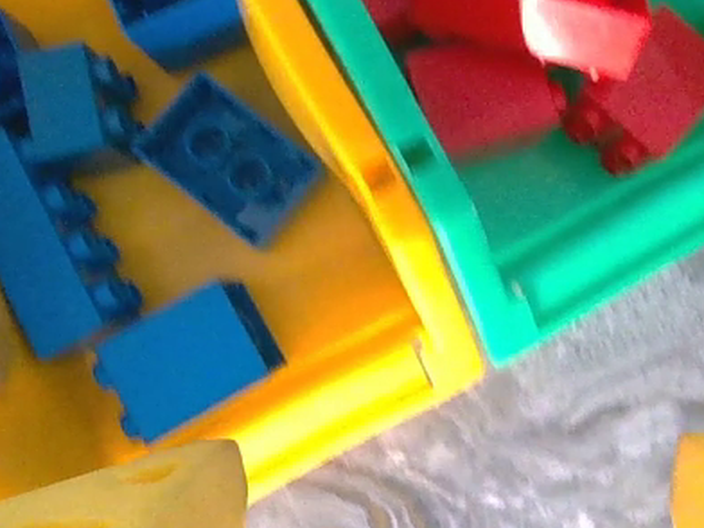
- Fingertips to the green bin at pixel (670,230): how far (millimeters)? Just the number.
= 130
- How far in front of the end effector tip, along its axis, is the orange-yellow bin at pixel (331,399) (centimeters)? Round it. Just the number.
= 8
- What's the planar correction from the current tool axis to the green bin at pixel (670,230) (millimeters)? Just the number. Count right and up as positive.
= 62, -21
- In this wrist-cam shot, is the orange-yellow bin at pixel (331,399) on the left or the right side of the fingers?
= left
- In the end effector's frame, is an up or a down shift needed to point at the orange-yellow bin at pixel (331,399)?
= down
